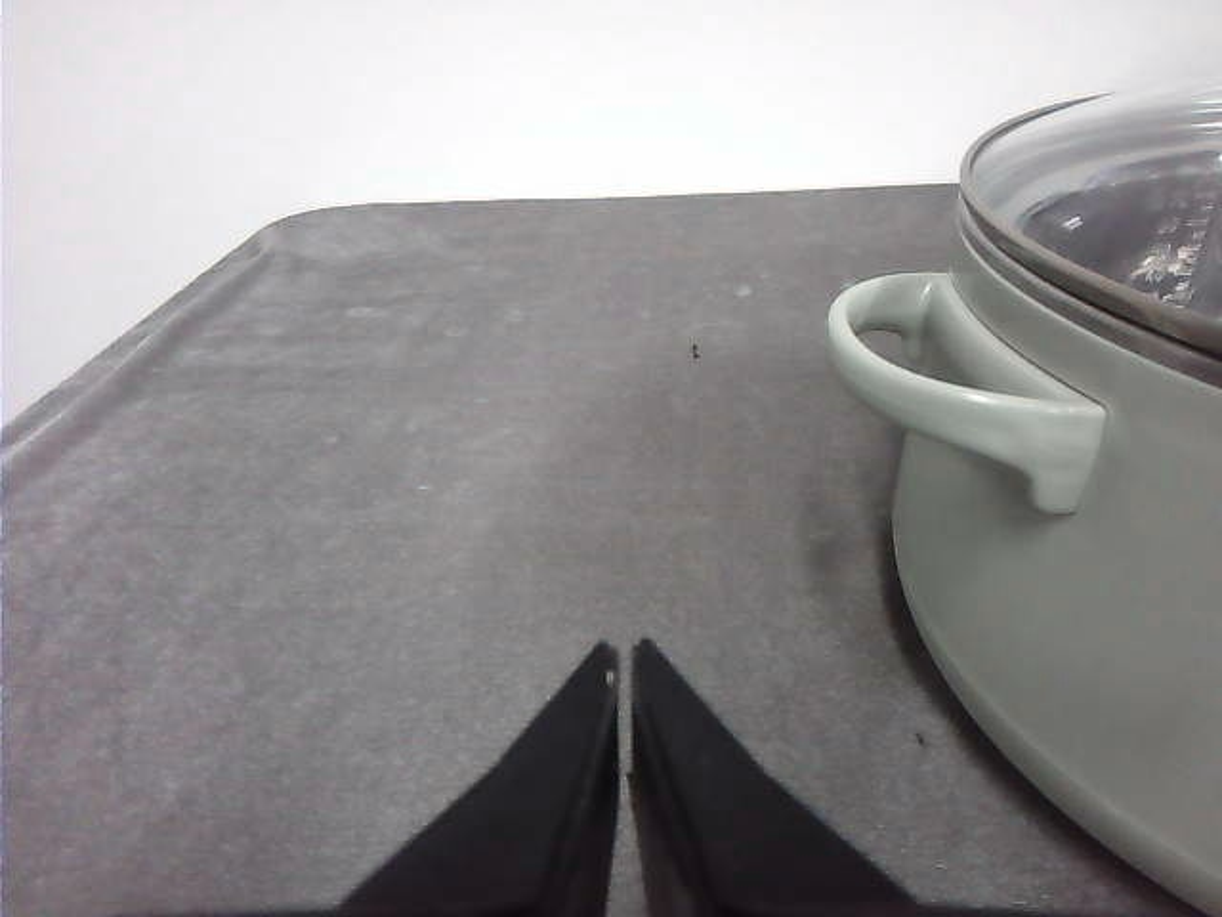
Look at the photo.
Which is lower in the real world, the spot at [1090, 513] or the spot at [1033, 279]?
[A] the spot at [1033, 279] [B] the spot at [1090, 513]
[B]
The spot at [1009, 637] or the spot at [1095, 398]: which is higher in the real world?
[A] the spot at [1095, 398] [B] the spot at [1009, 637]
[A]
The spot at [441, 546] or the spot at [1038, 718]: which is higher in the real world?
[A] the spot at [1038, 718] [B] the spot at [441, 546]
[A]
